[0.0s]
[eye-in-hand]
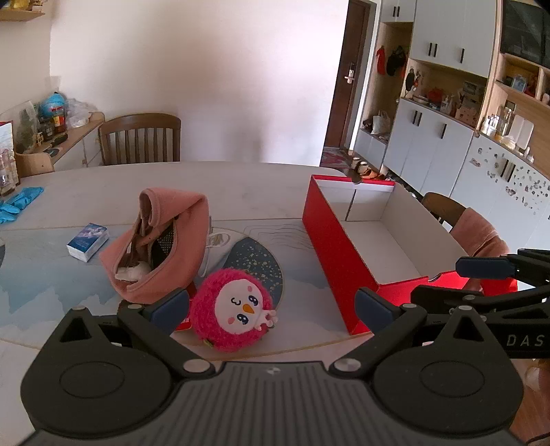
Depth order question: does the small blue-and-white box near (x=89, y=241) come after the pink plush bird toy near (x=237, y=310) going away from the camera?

yes

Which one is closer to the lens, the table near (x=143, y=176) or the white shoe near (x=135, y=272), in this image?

the white shoe

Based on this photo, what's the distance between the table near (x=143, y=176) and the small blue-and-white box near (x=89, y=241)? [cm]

31.3 centimetres

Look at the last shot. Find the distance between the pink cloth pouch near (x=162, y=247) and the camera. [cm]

34.6 centimetres

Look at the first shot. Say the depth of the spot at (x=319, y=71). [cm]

124.4 centimetres

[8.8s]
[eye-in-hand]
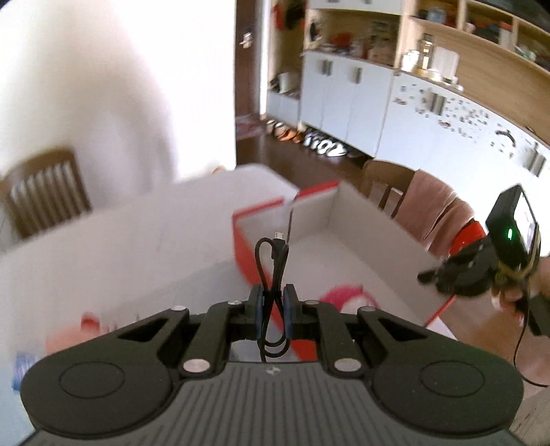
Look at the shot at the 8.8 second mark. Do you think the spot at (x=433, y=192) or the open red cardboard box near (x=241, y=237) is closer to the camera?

the open red cardboard box near (x=241, y=237)

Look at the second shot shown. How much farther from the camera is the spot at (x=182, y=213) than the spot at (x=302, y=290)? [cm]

13.1 centimetres

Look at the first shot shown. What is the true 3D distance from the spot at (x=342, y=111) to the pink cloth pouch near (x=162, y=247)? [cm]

337.4 centimetres

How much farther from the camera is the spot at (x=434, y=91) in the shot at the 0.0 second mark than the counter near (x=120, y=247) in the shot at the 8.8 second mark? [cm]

160.1 centimetres

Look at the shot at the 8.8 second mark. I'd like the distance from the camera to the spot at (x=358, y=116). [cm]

201.0 centimetres

